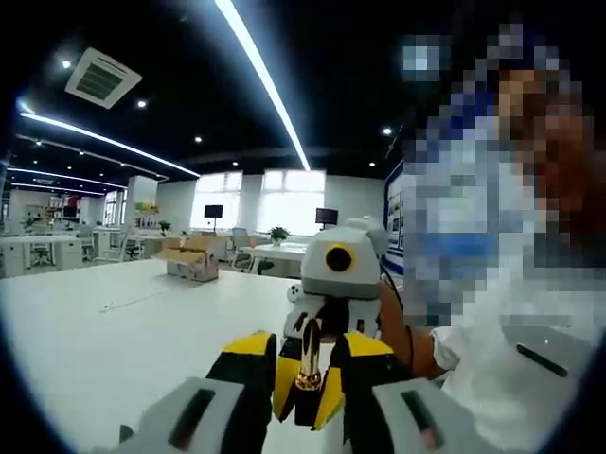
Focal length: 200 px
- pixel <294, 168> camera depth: 4.90 m
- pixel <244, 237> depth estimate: 2.80 m
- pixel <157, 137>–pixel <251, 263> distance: 3.49 m
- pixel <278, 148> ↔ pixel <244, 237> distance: 2.31 m
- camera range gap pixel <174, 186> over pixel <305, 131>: 1.71 m
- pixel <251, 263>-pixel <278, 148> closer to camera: pixel <251, 263>
